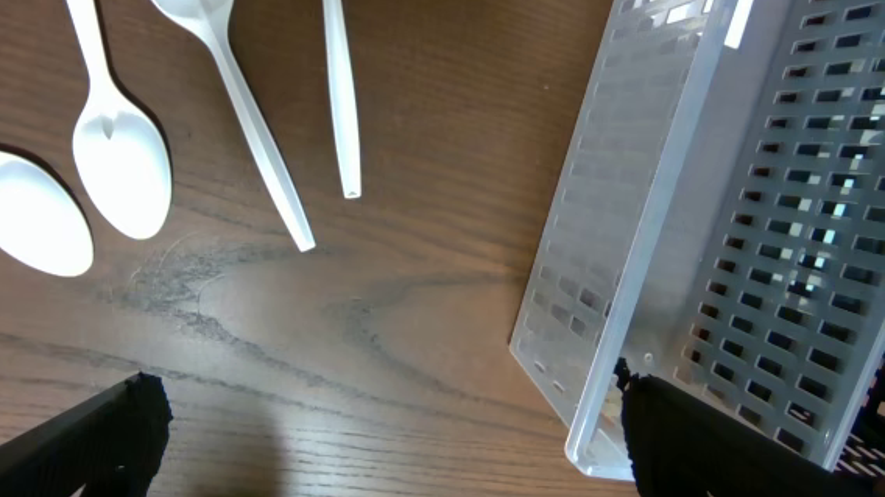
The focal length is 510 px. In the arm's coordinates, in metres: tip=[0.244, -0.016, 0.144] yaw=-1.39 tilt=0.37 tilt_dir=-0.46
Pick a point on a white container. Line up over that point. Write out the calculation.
White container: at (709, 268)
Spot straight below the gripper: (315, 240)
Gap right in the picture: about 0.224 m
Gap up in the picture: about -0.022 m
Picture right, in the arm's axes = (cos(yaw), sin(yaw)) = (cos(-1.39), sin(-1.39)) = (0.180, -0.984)
Picture up, in the arm's axes = (-sin(yaw), cos(yaw)) = (0.984, 0.180)
Move = gap right * picture right + gap up * picture up = 0.224 * (0.180, -0.984) + (-0.022) * (0.984, 0.180) = (0.019, -0.224) m
Target = tip + move = (0.244, -0.016) + (0.019, -0.224) = (0.263, -0.240) m
Length of the move = sqrt(0.019^2 + (-0.224)^2) = 0.225 m
Lined up before moving (within 0.02 m)? 0.225 >= 0.02, so no
